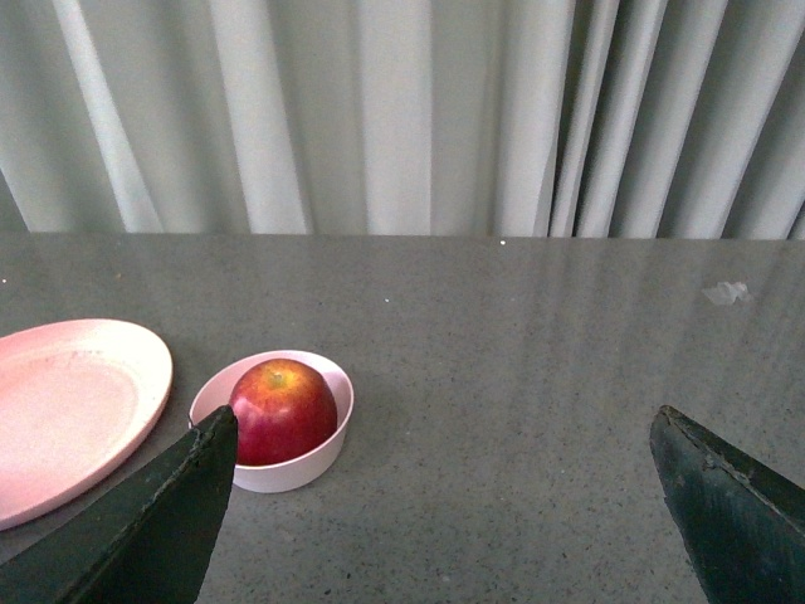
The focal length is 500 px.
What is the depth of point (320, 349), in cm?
49.5
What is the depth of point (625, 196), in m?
0.671
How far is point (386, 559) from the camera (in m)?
0.316
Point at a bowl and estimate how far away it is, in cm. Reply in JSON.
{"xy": [330, 441], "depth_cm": 34.9}
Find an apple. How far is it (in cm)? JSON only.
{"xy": [283, 410], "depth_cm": 33.5}
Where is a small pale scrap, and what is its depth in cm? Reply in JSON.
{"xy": [726, 293], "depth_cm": 58.8}
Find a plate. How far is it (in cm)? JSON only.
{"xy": [69, 408], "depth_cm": 42.3}
